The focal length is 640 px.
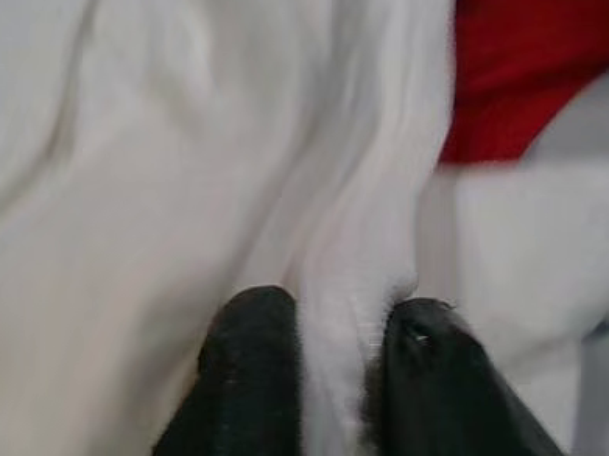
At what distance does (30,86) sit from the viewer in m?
0.150

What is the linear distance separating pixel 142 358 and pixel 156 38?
0.099 metres

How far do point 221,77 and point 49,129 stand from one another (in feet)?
0.135

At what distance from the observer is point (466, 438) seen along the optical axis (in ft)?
0.209

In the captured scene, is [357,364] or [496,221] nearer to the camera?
[357,364]

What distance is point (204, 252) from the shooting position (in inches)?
4.31

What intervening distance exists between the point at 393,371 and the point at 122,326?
0.043 metres

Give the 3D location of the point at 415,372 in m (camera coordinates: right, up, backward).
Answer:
(0.013, -0.017, -0.074)

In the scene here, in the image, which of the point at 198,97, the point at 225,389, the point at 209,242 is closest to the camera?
the point at 225,389

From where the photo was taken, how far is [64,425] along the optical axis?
0.268 feet

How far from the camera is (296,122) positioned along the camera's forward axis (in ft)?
0.450

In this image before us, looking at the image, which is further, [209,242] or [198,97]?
[198,97]

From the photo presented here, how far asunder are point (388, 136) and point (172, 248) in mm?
55

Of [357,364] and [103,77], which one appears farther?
[103,77]

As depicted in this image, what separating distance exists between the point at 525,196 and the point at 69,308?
0.094 m

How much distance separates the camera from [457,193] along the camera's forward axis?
0.134m

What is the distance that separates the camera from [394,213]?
4.64 inches

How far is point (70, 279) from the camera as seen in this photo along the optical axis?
0.105 m

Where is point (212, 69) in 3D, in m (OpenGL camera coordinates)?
(-0.022, 0.038, -0.153)

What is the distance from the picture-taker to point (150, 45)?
0.528ft

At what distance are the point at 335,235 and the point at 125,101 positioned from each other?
6.8 centimetres

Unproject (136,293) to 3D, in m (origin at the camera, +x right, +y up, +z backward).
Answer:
(-0.027, -0.011, -0.100)

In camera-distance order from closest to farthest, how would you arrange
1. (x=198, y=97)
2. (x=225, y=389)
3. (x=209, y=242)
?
(x=225, y=389), (x=209, y=242), (x=198, y=97)
